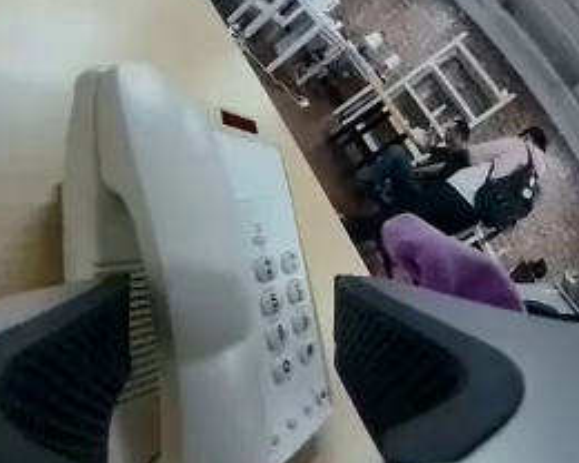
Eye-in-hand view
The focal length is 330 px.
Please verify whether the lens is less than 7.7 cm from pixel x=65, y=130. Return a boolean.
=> false
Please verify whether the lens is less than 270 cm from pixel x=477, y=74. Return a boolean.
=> false
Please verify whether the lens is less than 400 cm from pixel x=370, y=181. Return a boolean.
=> true
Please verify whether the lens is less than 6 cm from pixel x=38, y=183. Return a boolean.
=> false
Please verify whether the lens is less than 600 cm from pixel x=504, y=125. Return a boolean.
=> true
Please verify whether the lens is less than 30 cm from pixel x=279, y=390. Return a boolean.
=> true
